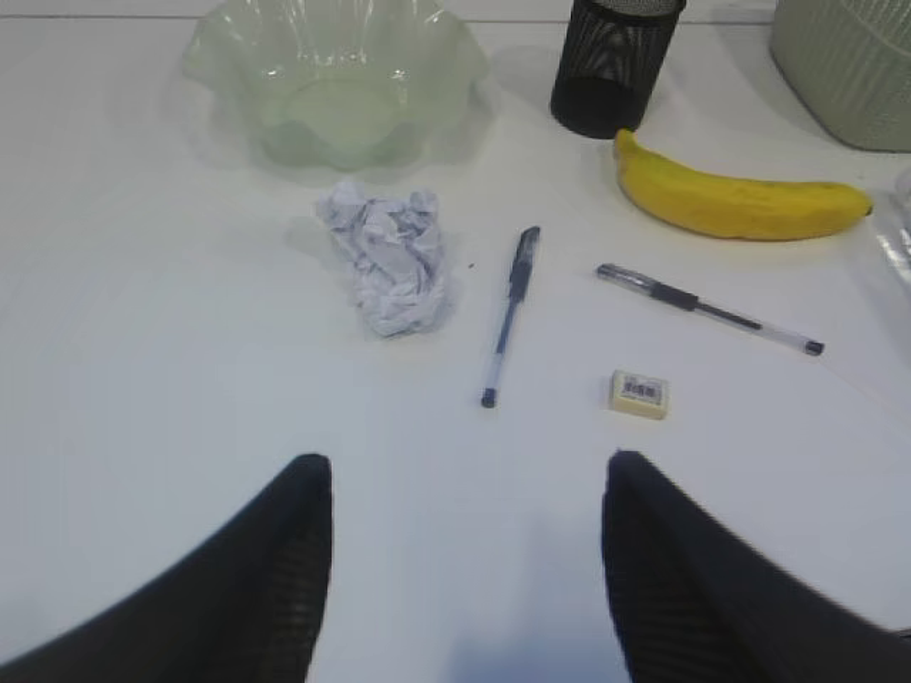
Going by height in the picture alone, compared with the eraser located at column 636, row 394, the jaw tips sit lower.
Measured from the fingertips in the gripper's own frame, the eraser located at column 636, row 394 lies 0.10 m to the right, 0.11 m down and 0.26 m forward.
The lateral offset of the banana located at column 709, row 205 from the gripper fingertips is 0.17 m to the right.
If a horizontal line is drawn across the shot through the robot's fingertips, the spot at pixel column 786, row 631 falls below it.
